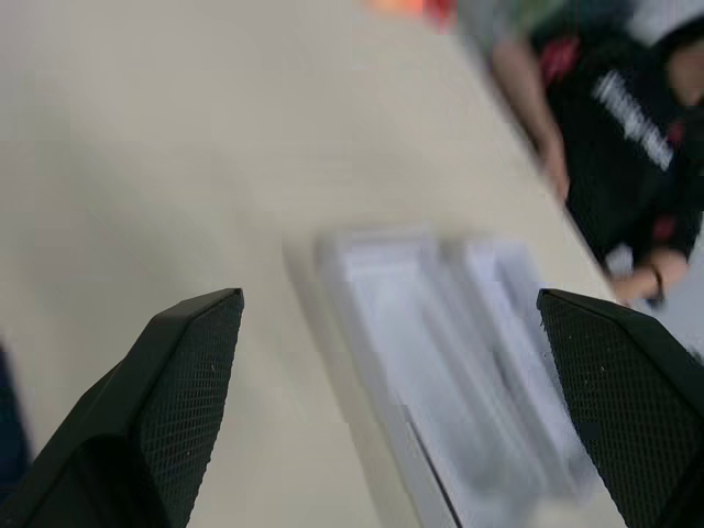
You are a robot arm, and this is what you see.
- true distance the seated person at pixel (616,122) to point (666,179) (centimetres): 16.4
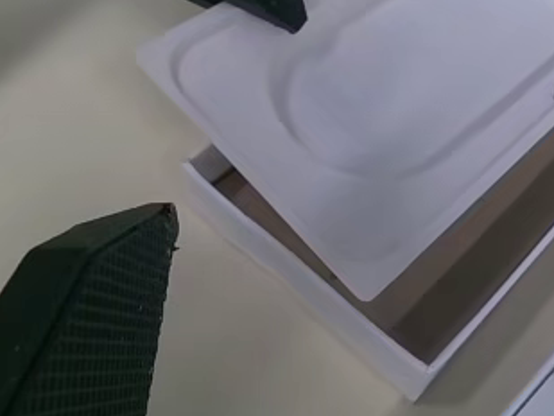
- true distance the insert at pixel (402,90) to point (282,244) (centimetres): 5.8
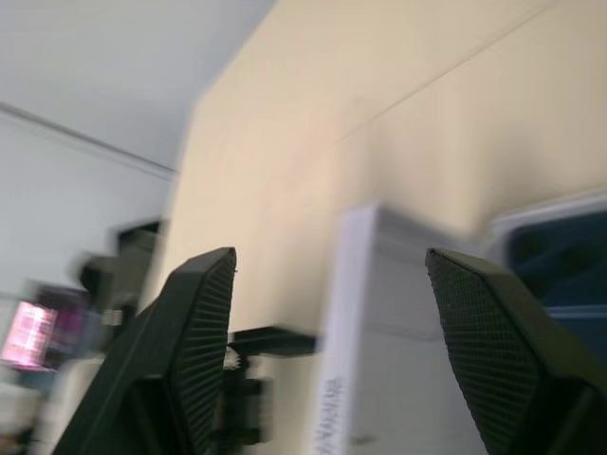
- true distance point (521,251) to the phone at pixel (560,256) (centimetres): 1.7
